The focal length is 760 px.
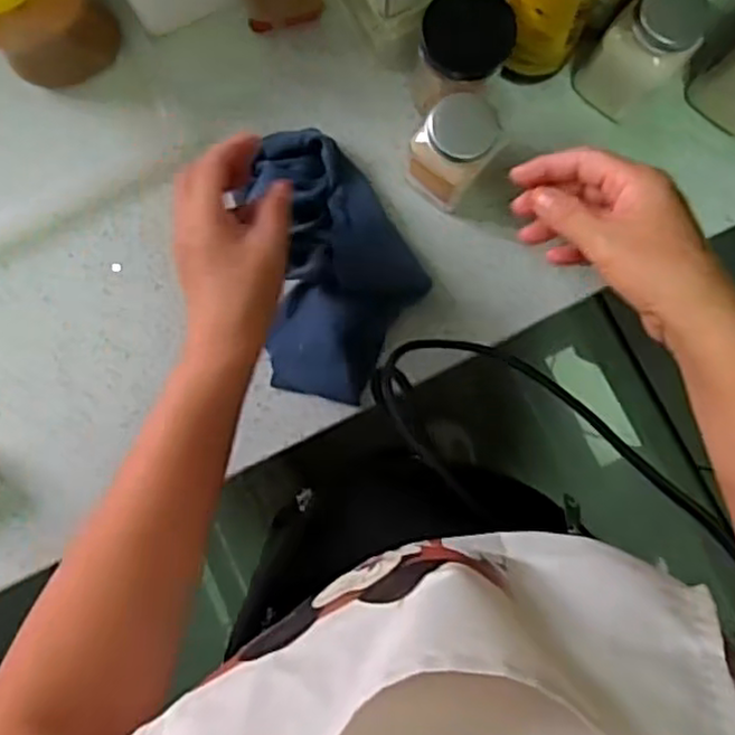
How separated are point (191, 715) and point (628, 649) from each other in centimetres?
15.3

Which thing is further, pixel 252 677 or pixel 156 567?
pixel 156 567

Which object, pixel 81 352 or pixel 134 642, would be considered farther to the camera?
pixel 81 352

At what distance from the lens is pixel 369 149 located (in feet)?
1.851

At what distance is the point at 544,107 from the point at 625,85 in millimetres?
72

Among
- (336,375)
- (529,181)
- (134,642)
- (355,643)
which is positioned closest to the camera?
(355,643)

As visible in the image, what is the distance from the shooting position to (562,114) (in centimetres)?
56.2

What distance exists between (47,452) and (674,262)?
1.452 ft

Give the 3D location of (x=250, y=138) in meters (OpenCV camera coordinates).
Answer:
(-0.073, -0.143, 0.453)

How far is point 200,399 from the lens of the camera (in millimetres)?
396

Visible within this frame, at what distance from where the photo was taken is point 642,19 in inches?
17.69

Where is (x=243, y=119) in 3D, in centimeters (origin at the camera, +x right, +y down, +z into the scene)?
(-9.8, -19.5, 57.0)

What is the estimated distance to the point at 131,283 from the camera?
1.855 ft

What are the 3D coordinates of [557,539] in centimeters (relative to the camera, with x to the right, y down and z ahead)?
(8.9, 7.9, 38.0)

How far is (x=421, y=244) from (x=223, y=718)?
0.366 metres

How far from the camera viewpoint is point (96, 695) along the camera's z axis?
0.352 metres

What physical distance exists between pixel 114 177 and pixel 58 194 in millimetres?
47

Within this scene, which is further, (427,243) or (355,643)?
(427,243)

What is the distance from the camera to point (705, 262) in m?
0.374

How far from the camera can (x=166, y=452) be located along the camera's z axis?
38.5 centimetres

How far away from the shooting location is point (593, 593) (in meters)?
0.323

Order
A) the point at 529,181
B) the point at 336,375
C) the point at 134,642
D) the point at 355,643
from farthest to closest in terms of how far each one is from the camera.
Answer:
the point at 336,375, the point at 529,181, the point at 134,642, the point at 355,643

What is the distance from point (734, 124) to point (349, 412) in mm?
353
